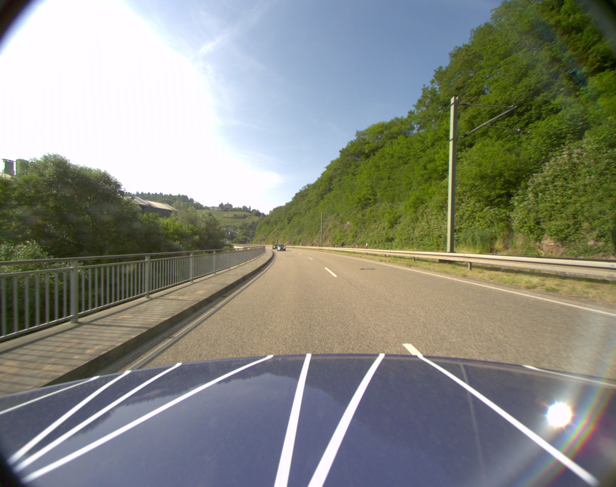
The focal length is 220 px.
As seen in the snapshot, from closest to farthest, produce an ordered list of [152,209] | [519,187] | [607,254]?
[607,254] < [519,187] < [152,209]

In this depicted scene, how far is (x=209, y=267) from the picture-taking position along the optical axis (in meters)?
9.94

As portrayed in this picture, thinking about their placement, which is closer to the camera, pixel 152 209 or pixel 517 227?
pixel 517 227

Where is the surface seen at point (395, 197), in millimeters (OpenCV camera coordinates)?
(15330, -8639, 38595)

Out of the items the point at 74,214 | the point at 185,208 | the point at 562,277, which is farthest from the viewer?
the point at 185,208

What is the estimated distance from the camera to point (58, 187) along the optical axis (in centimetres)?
2195

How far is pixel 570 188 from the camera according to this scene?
1207 centimetres

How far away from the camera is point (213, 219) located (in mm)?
68137

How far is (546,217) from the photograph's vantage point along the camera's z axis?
12.8 metres

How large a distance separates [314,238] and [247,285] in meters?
68.9

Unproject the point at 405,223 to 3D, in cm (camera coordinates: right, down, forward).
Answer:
(1286, -298, 2892)

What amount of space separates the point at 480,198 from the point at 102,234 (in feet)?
123

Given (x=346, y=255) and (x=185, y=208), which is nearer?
(x=346, y=255)

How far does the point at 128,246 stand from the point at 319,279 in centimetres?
2568

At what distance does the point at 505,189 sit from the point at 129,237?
38847 millimetres

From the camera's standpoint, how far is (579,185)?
38.2 feet

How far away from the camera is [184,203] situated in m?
61.4

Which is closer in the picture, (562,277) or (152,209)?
(562,277)

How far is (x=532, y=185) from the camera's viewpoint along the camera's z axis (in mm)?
13769

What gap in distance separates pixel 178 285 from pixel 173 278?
0.39 meters

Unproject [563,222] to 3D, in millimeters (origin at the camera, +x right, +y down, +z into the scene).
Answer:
(13826, -1276, 11763)

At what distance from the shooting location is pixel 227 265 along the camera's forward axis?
12.4 meters

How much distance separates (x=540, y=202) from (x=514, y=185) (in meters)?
3.01
